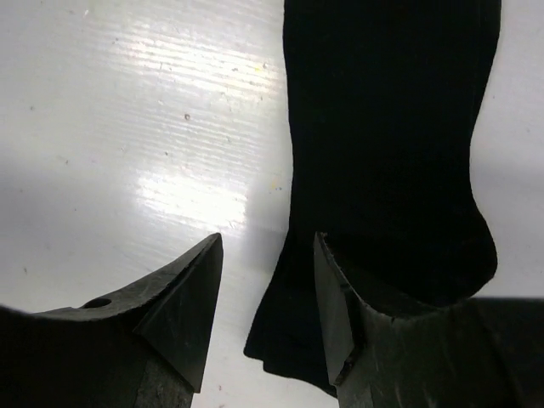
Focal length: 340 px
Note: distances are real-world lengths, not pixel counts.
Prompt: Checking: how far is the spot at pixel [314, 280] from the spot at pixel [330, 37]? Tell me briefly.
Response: Just about 12.2 centimeters.

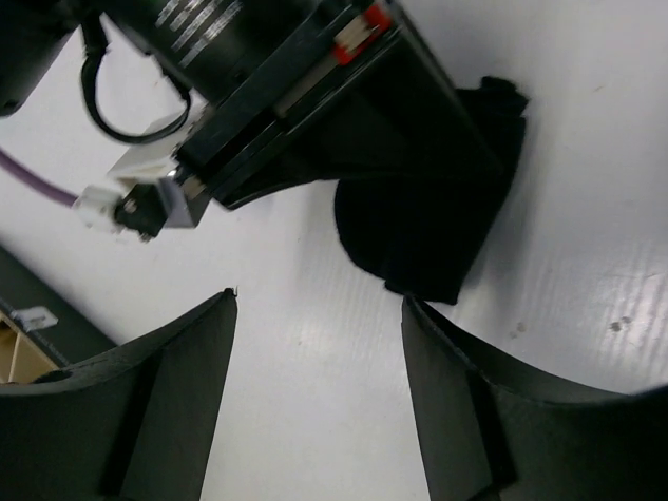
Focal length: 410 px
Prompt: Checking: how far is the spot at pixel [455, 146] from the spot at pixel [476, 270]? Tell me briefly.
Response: Just about 7.0 centimeters.

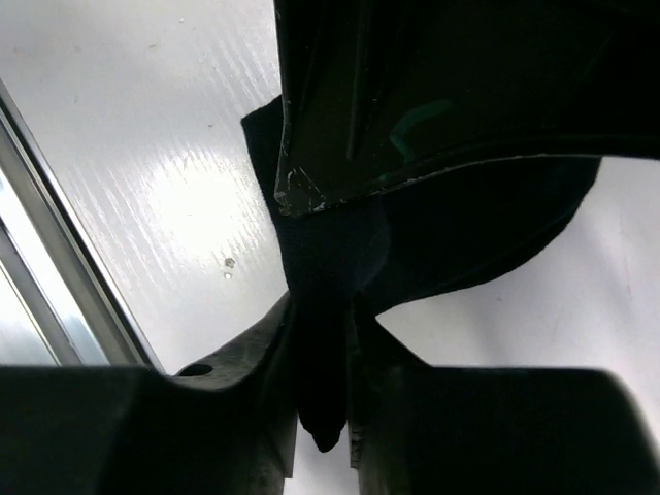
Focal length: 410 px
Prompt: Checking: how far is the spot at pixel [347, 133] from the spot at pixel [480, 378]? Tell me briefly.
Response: Just about 7.7 centimeters.

